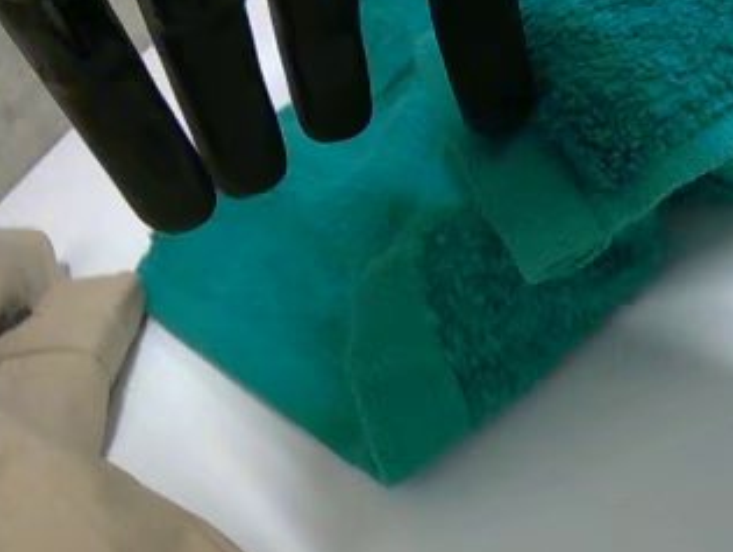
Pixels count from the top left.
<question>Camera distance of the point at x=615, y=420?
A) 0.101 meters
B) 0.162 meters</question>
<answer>B) 0.162 meters</answer>
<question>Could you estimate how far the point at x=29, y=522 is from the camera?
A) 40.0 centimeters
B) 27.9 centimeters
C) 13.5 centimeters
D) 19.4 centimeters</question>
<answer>D) 19.4 centimeters</answer>
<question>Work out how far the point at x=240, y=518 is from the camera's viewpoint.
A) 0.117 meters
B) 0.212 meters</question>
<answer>B) 0.212 meters</answer>
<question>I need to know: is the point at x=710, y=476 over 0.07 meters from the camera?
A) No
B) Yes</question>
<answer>B) Yes</answer>
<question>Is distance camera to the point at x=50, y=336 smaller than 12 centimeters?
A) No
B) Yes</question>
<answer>A) No</answer>
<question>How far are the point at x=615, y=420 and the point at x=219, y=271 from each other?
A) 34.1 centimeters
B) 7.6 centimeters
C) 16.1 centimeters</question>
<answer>C) 16.1 centimeters</answer>
